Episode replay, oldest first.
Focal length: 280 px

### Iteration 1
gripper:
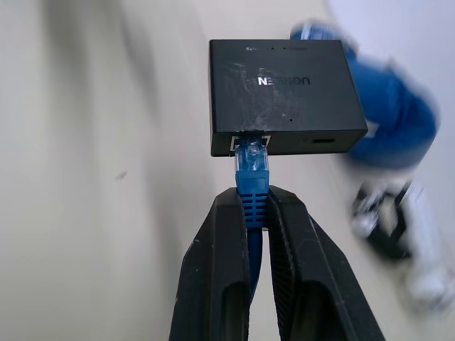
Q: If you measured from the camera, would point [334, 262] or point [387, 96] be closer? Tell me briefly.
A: In the depth comparison of point [334, 262] and point [387, 96], the closer one is point [334, 262].
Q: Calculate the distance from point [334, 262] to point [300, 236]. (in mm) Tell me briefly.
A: The distance from point [334, 262] to point [300, 236] is 9 millimeters.
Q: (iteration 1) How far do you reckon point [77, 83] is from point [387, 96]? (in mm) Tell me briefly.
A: The distance separating point [77, 83] and point [387, 96] is roughly 345 millimeters.

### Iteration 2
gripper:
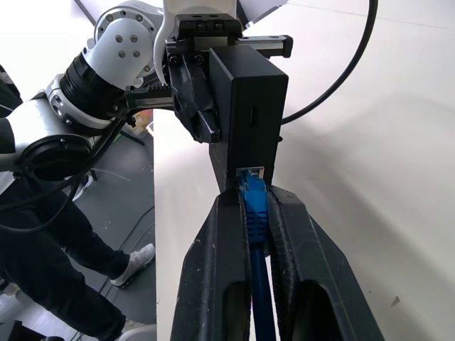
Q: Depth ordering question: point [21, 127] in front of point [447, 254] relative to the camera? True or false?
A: false
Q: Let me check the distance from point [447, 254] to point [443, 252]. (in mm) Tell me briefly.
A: The Euclidean distance from point [447, 254] to point [443, 252] measures 3 millimeters.
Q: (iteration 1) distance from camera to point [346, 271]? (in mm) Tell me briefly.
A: The distance from the camera to point [346, 271] is 62 millimeters.
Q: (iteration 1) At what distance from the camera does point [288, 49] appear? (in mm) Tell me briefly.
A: The distance between the lens and point [288, 49] is 107 millimeters.
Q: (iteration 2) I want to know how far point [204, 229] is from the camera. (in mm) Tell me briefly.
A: Measured from the camera, point [204, 229] is 75 millimeters away.
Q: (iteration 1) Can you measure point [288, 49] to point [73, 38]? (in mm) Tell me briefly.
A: Point [288, 49] and point [73, 38] are 191 millimeters apart.
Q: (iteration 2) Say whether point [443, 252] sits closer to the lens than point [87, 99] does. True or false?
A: true
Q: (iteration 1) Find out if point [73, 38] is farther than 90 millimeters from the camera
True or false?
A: true
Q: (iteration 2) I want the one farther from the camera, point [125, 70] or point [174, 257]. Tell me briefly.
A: Between point [125, 70] and point [174, 257], the one lying at greater depth is point [174, 257].
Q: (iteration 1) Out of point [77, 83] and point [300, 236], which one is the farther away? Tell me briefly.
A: Seen from the camera, of point [77, 83] and point [300, 236] the further one is point [77, 83].
